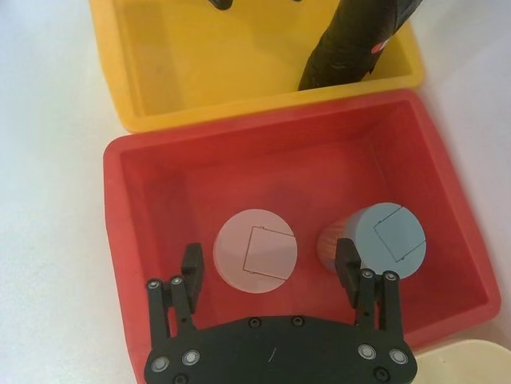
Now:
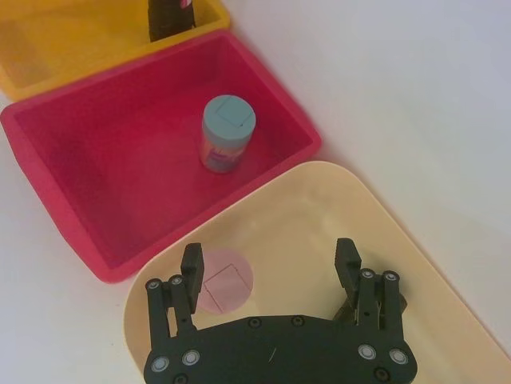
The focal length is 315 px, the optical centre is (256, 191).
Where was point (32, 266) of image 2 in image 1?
[88, 315]
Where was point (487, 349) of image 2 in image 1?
out of view
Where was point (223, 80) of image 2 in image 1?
[375, 145]
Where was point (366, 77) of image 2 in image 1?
out of view
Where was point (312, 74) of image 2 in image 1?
out of view
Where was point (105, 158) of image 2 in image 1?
[205, 205]
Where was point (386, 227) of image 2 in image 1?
out of view
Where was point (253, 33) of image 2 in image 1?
[450, 108]
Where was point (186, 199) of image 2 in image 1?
[281, 291]
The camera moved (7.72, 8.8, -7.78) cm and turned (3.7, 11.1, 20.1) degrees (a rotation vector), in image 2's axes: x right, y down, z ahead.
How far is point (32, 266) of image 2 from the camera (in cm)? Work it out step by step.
Match in image 1: (88, 315)
Lens distortion: small
Without the rotation = (88, 315) rotated by (-3.7, -11.1, -20.1) degrees = (62, 426)
Parallax in y = 426 − 266 = 160 px
Pixels from centre = 426 − 191 = 235 px
Depth = (focal length × move down − pixels from centre × move ahead) ÷ parallax = (315 × 8.8 − 235 × (-7.78)) ÷ 160 = (2772 − (-1828.3)) ÷ 160 = 4600.3 ÷ 160 = 28.8 cm
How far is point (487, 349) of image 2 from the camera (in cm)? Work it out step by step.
Match in image 1: out of view, so can't triangulate
Depth ≈ 27.9 cm
